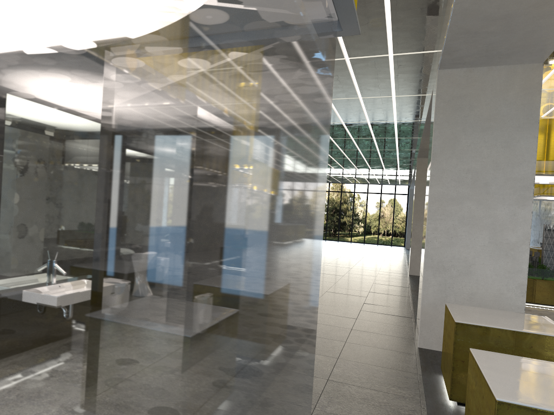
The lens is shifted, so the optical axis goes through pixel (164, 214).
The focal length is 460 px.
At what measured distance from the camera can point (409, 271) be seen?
69.5 ft

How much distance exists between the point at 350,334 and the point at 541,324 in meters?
3.76

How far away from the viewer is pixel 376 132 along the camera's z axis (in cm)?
1834

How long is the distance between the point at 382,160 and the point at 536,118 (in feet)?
66.0

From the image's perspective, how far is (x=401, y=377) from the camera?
23.4ft

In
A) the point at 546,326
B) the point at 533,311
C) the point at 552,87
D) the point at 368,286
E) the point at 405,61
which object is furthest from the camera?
the point at 368,286

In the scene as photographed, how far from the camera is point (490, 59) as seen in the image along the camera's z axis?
8129 mm

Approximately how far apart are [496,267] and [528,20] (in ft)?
13.9

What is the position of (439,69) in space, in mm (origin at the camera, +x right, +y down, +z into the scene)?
(5266, -2768, 8831)

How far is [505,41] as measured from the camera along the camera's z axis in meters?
7.29

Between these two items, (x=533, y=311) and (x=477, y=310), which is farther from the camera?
(x=533, y=311)

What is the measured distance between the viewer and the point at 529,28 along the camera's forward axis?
6.78m

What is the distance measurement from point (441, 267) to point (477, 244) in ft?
2.42

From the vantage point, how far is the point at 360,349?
8.54 meters

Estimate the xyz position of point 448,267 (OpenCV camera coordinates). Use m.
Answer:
(5.35, 1.01, 8.73)

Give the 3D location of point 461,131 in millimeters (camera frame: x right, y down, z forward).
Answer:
(5566, -1568, 8661)

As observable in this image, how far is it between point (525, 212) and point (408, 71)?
13.7 ft

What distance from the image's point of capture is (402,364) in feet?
25.6

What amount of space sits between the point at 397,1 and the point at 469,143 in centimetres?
311

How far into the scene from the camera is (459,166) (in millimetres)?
8668

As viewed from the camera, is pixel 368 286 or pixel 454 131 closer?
pixel 454 131

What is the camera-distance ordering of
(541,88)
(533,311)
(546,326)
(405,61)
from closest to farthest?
(546,326), (541,88), (405,61), (533,311)

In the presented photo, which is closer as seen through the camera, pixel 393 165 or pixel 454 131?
pixel 454 131
